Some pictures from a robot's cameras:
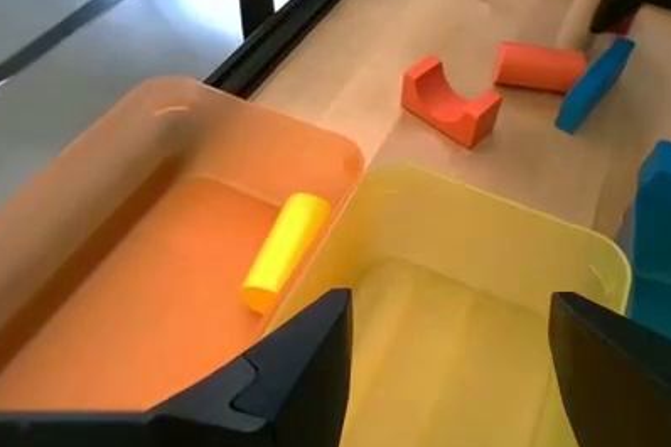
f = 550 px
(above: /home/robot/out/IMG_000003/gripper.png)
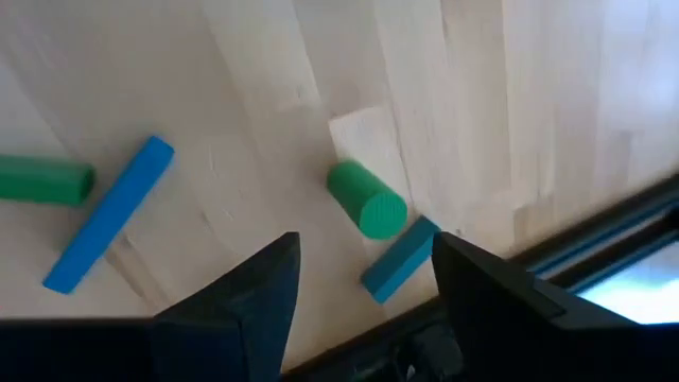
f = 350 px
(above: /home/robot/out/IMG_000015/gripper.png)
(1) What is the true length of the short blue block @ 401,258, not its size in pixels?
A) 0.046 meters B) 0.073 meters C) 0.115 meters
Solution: B
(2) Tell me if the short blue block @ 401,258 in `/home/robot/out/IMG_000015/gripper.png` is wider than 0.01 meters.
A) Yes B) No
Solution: A
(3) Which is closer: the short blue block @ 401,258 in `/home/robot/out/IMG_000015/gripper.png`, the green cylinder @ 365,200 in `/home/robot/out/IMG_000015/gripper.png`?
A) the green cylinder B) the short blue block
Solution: A
